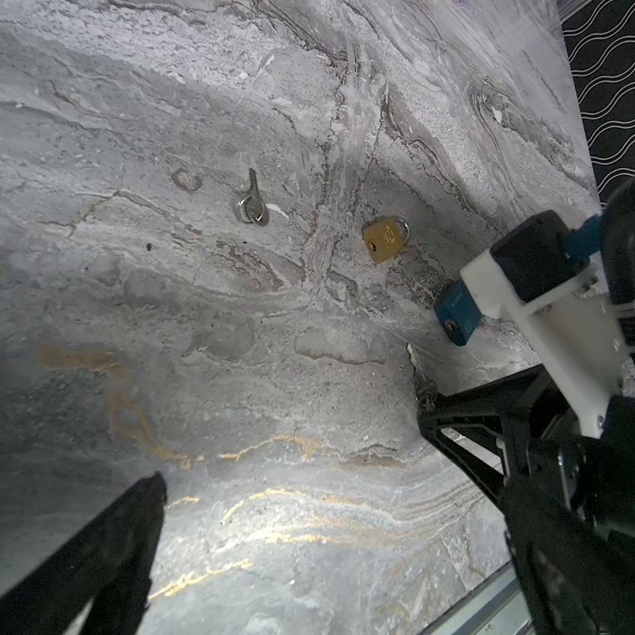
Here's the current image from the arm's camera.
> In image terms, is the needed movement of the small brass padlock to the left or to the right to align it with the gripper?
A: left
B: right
A
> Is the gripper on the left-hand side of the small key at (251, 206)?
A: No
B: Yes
A
